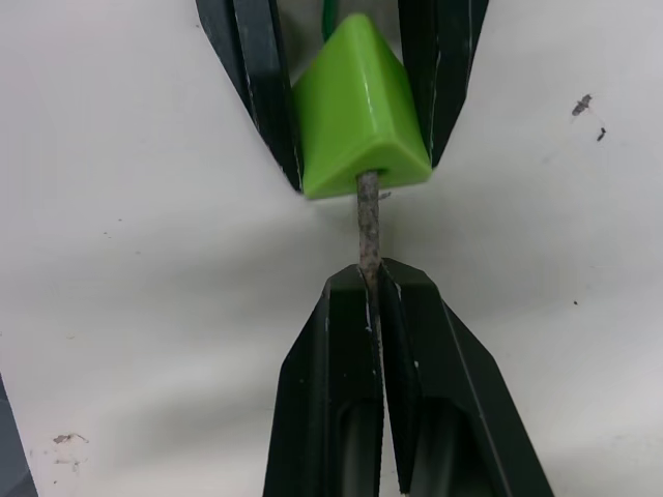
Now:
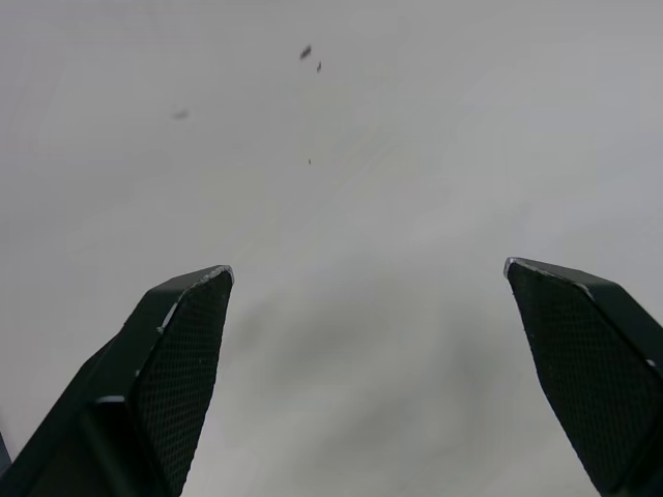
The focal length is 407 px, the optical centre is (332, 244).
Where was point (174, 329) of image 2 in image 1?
on the gripper
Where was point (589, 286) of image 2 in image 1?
on the gripper
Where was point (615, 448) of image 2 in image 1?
on the gripper
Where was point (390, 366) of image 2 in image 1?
out of view
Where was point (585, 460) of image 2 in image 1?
on the gripper
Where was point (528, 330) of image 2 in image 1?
on the gripper
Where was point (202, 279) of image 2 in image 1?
on the gripper
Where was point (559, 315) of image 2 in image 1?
on the gripper
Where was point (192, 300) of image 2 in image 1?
on the gripper
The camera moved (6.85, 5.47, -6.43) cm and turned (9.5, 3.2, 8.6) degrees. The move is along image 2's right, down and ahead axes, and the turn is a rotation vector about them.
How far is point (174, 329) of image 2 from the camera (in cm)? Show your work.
In image 1: it moves with the camera, so can't triangulate
Depth ≈ 6.7 cm
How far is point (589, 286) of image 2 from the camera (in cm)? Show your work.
In image 1: it moves with the camera, so can't triangulate
Depth ≈ 7.2 cm
